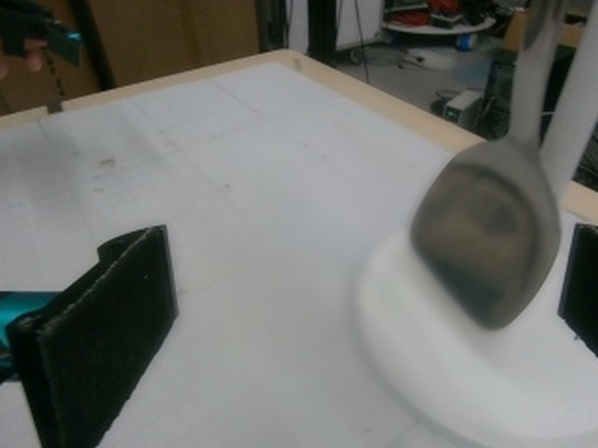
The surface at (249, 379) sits one foot from the camera.
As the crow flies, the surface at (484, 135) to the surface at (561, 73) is one foot.
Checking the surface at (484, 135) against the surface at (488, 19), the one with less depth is the surface at (484, 135).
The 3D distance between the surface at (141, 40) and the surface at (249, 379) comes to six feet.
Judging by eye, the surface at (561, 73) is five feet from the camera.
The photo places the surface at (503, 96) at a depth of five feet.
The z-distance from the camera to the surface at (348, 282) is one foot.
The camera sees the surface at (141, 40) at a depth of six feet.
